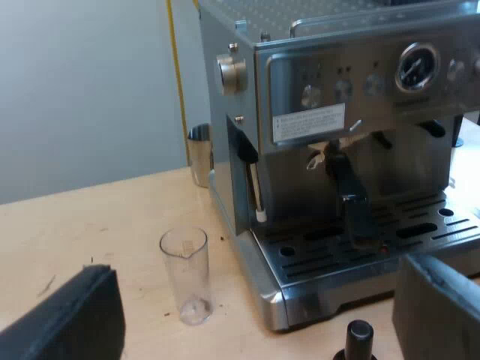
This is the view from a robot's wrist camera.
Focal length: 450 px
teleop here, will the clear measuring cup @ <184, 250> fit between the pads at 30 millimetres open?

No.

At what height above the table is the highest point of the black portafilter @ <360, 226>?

199 millimetres.

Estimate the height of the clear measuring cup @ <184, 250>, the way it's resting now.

114 millimetres.

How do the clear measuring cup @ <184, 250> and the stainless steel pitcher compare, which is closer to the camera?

The clear measuring cup.

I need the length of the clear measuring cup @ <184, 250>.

116 millimetres.

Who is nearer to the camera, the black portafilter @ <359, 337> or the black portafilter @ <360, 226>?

The black portafilter @ <360, 226>.

